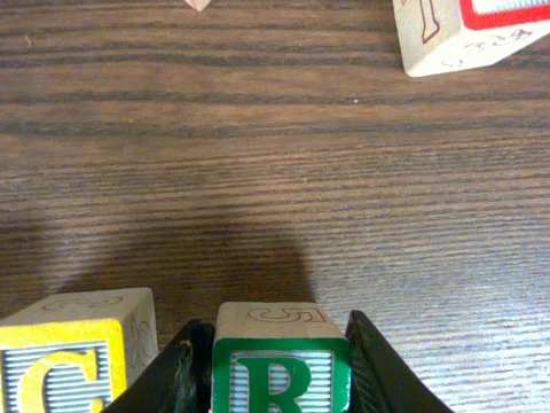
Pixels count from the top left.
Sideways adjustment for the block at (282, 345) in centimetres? Right by 0.4 centimeters.
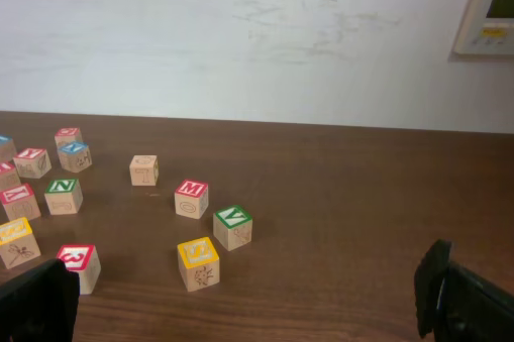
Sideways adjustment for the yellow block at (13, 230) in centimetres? Left by 20.7 centimeters.
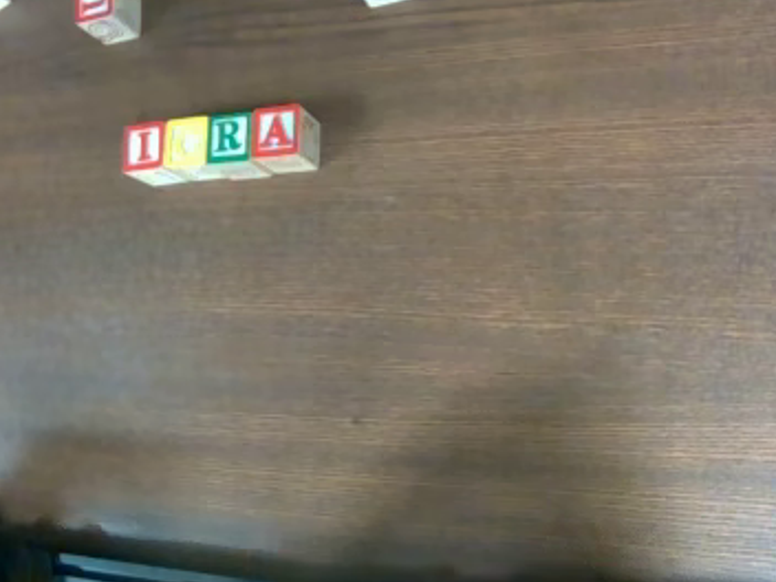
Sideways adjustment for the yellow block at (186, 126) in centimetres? Left by 11.8 centimeters.
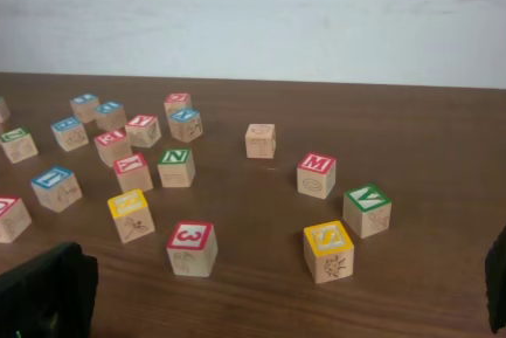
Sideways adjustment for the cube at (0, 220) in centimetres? Left by 24.4 centimeters.
